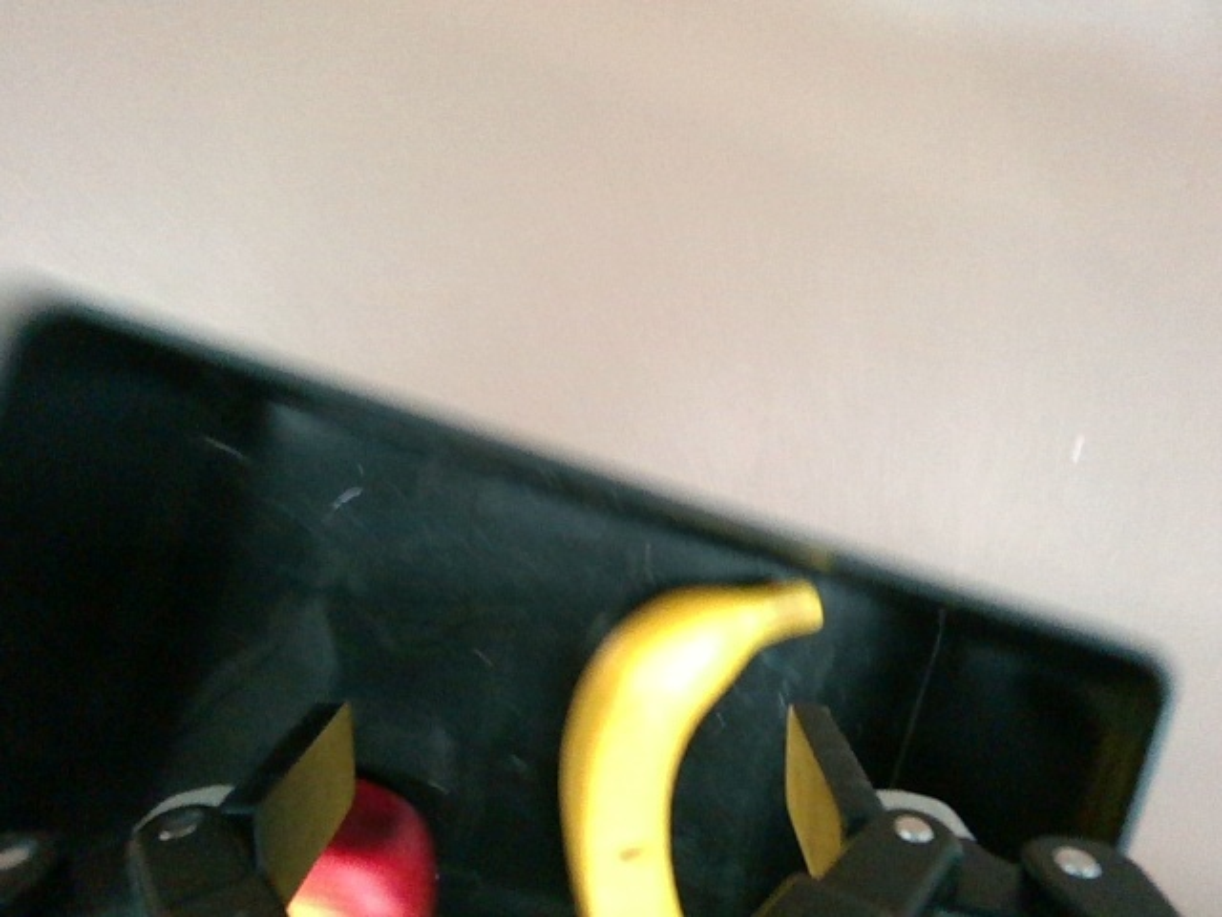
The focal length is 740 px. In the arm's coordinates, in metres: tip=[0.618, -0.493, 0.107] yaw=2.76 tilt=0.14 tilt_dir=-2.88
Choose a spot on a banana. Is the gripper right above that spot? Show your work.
Banana: pixel (640, 747)
Where the gripper would land: (554, 629)
Offset right in the image ≈ 0.027 m
Offset up in the image ≈ -0.031 m
Image right, in the arm's axes = (cos(yaw), sin(yaw)) = (cos(2.76), sin(2.76)) = (-0.928, 0.372)
Image up, in the arm's axes = (-sin(yaw), cos(yaw)) = (-0.372, -0.928)
Move = offset right · image right + offset up · image up = 0.027 · (-0.928, 0.372) + (-0.031) · (-0.372, -0.928) = (-0.014, 0.039) m
New position = tip + move = (0.618, -0.493) + (-0.014, 0.039) = (0.604, -0.454) m
Distance to move = √((-0.014)² + 0.039²) = 0.041 m
Lined up (within 0.02 m)? 0.041 ≥ 0.02, so no
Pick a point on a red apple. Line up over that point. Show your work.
Red apple: pixel (373, 862)
Where the gripper would land: (554, 629)
Offset right in the image ≈ -0.058 m
Offset up in the image ≈ -0.058 m
Image right, in the arm's axes = (cos(yaw), sin(yaw)) = (cos(2.76), sin(2.76)) = (-0.928, 0.372)
Image up, in the arm's axes = (-sin(yaw), cos(yaw)) = (-0.372, -0.928)
Move = offset right · image right + offset up · image up = -0.058 · (-0.928, 0.372) + (-0.058) · (-0.372, -0.928) = (0.075, 0.032) m
New position = tip + move = (0.618, -0.493) + (0.075, 0.032) = (0.693, -0.461) m
Distance to move = √(0.075² + 0.032²) = 0.082 m
Lined up before moving (within 0.02 m)? 0.082 ≥ 0.02, so no
